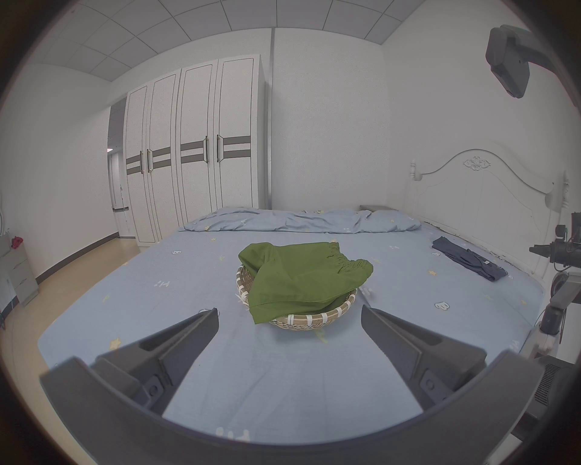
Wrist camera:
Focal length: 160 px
(1) How much distance separates the camera from the spot at column 289, row 146?
(A) 0.51 meters
(B) 1.13 meters
(C) 0.76 meters
(D) 1.69 meters
Solution: (D)
(2) Distance of the spot at column 354, row 176 from the lens?
(A) 2.75 meters
(B) 1.82 meters
(C) 1.20 meters
Solution: (B)
(3) Quick one: depth of the spot at column 353, row 100?
(A) 1.49 meters
(B) 5.75 meters
(C) 11.28 meters
(D) 2.93 meters
Solution: (A)
(4) What's the distance to the spot at column 278, row 204 from the camera position?
(A) 1.92 meters
(B) 1.00 meters
Solution: (A)
(5) The spot at column 350, row 318 or the spot at column 147, row 208: which one is farther away from the camera?
(A) the spot at column 350, row 318
(B) the spot at column 147, row 208
Solution: (B)
(6) How far off is the spot at column 353, row 100 from the spot at column 289, row 146?
(A) 0.63 meters
(B) 1.03 meters
(C) 1.68 meters
Solution: (B)
(7) Could you estimate how far the spot at column 375, row 140 is from the camera?
(A) 1.67 meters
(B) 2.96 meters
Solution: (A)
